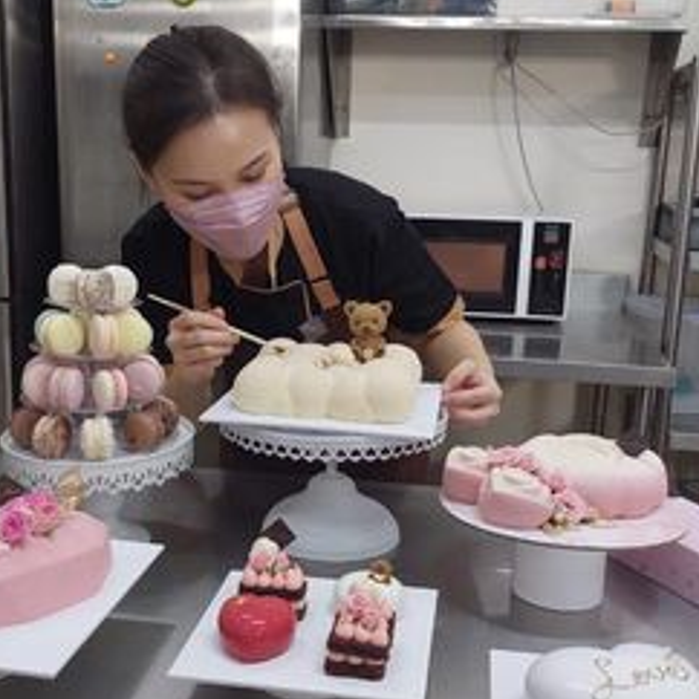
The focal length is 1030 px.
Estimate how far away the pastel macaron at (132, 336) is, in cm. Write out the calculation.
Edge pixels: (134, 308), (134, 357)
Actual size ~ 5.1 cm
Size in pixels = 357 - 308 = 49 px
Depth = focal length * actual size / size in pixels = 1030 * 5.1 / 49 = 107.2 cm
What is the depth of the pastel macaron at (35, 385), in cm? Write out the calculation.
Edge pixels: (40, 356), (32, 407)
Actual size ~ 5.4 cm
Size in pixels = sqrt((40 - 32)**2 + (407 - 356)**2) = 52 px
Depth = focal length * actual size / size in pixels = 1030 * 5.4 / 52 = 107.0 cm
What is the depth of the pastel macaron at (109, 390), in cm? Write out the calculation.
Edge pixels: (109, 368), (109, 413)
Actual size ~ 4.5 cm
Size in pixels = 413 - 368 = 45 px
Depth = focal length * actual size / size in pixels = 1030 * 4.5 / 45 = 103.0 cm
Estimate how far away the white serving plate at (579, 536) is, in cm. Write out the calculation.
Edge pixels: (454, 519), (688, 522)
Actual size ~ 21.7 cm
Size in pixels = sqrt((688 - 454)**2 + (522 - 519)**2) = 234 px
Depth = focal length * actual size / size in pixels = 1030 * 21.7 / 234 = 95.5 cm
